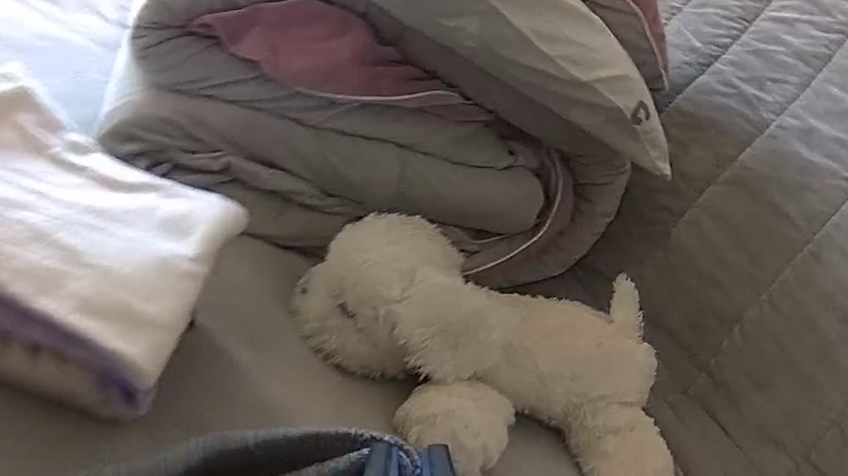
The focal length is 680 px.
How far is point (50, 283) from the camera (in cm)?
26.7
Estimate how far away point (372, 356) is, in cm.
48.4
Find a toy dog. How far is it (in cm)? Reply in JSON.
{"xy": [493, 329], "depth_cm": 48.4}
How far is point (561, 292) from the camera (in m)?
0.78
